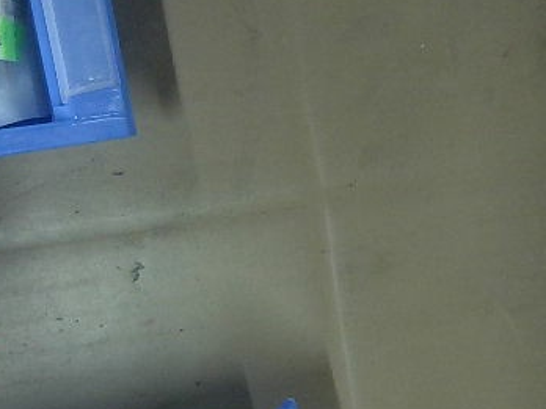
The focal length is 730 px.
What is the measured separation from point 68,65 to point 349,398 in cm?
26.2

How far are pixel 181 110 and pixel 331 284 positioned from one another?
0.14m

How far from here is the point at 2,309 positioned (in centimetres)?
46.3

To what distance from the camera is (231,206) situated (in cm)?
44.8

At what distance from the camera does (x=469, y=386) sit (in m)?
0.46

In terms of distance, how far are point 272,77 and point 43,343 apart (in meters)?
0.22

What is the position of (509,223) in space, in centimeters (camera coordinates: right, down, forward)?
(14.6, 1.2, 44.2)

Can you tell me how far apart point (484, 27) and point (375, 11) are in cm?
6.4

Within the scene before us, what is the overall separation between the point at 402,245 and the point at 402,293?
1.23 inches

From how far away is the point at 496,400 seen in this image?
1.502 ft

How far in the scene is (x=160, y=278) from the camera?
0.46 metres

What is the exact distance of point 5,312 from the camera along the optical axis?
0.46 meters

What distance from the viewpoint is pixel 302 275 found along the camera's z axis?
45.2cm

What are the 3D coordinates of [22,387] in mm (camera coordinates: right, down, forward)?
(-161, 119, 470)

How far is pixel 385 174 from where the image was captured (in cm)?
44.1

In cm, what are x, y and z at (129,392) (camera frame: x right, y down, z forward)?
(-9.3, 12.2, 46.7)

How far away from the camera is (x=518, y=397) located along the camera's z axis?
0.46 metres

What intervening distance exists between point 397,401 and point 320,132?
7.11 inches
